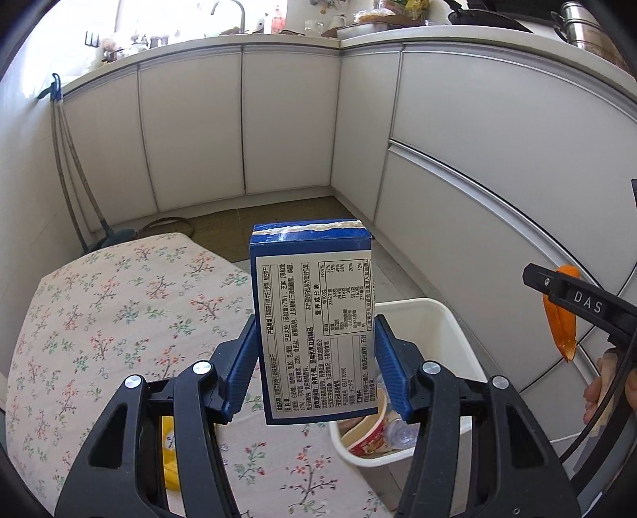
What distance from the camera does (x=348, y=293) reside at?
0.345 feet

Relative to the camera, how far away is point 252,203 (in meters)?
1.078

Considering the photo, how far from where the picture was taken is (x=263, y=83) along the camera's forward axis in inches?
29.19

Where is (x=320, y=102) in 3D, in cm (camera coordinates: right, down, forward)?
(0.9, -65.5, 87.1)

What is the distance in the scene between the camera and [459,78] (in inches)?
14.75

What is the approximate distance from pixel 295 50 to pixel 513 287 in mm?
1041

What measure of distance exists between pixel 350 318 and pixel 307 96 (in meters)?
1.007

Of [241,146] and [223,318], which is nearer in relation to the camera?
[223,318]

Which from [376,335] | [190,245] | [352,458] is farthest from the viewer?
[190,245]

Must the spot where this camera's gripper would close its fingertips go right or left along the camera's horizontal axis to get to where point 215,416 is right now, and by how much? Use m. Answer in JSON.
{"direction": "left", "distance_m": 0.030}

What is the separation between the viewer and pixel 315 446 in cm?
20.2

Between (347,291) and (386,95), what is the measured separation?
30.10 inches

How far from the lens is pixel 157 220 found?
919 mm

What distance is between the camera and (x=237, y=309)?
0.341 metres

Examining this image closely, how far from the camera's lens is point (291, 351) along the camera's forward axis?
10.2 centimetres

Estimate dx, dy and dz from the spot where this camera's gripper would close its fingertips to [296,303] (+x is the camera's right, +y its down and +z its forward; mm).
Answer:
(-9, -17, -28)

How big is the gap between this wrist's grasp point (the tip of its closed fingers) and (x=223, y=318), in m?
0.242

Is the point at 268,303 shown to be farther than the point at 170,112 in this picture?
No

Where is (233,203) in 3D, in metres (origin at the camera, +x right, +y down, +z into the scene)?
(-0.380, -0.255, 1.045)

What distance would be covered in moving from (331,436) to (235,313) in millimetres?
212

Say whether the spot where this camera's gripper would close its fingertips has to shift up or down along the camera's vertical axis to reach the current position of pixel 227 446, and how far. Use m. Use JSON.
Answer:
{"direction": "down", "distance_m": 0.163}

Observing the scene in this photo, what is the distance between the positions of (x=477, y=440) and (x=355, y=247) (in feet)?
0.299

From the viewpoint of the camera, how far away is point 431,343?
380 millimetres

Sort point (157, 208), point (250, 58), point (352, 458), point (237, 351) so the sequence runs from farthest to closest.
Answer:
point (157, 208) > point (250, 58) > point (352, 458) > point (237, 351)

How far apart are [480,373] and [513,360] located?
0.865ft

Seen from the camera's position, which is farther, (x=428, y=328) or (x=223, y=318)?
(x=428, y=328)

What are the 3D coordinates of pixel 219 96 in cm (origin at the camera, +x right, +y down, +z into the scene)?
(-36.6, -60.9, 71.3)
